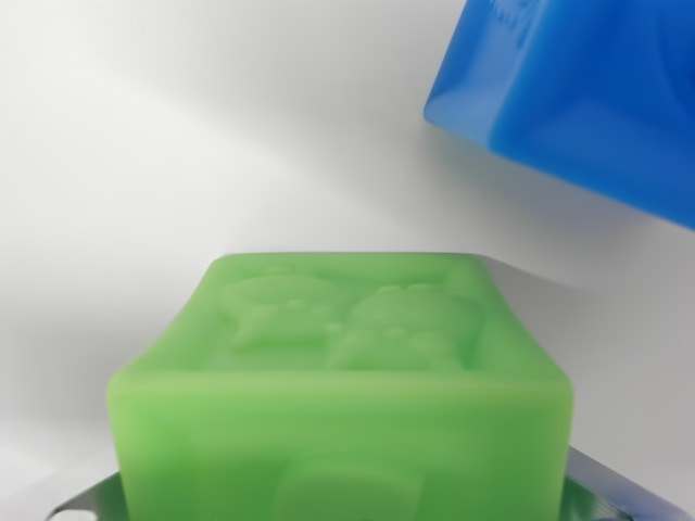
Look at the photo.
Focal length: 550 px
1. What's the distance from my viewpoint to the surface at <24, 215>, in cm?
11.0 centimetres
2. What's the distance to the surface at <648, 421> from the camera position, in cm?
12.2 centimetres
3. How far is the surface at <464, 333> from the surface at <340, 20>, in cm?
6.0 centimetres
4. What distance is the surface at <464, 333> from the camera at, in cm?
8.0 centimetres
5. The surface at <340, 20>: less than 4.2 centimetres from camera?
no
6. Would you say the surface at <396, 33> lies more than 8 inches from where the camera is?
no
